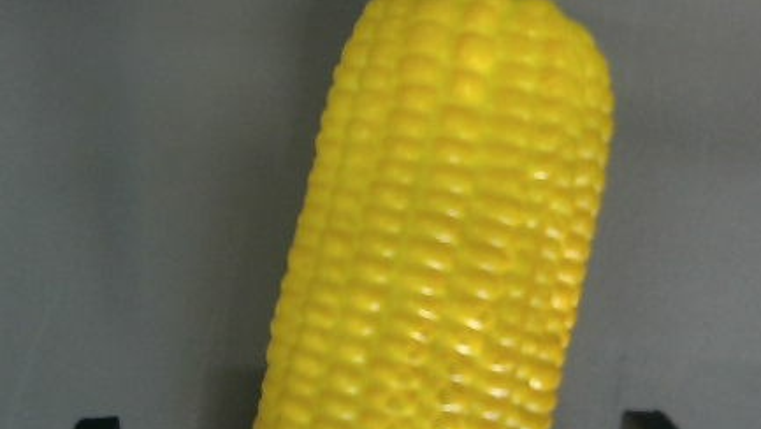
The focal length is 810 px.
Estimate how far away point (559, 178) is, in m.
0.129
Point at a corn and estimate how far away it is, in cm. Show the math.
Pixel: (426, 310)
Edges: (288, 254), (574, 320)
Apparent size = √((574 - 288)² + (320 - 254)²) = 294 px
Actual size ≈ 4.9 cm
Distance = focal length × actual size / apparent size = 810 × 4.9 / 294 = 13.5 cm
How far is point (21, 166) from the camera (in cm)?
17.0
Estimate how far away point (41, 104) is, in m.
0.172
